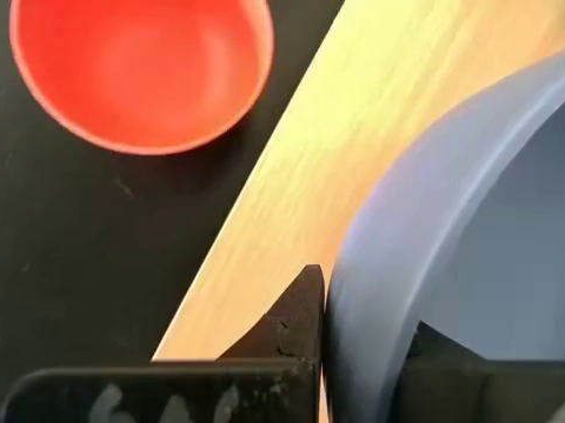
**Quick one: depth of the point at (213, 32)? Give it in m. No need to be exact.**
about 0.30 metres

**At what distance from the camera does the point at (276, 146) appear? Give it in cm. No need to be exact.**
about 16 centimetres

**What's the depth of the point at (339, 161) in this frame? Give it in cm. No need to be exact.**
about 16 centimetres

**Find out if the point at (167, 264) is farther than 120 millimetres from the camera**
yep

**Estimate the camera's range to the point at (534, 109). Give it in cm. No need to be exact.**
about 6 centimetres

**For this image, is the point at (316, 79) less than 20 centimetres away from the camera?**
yep

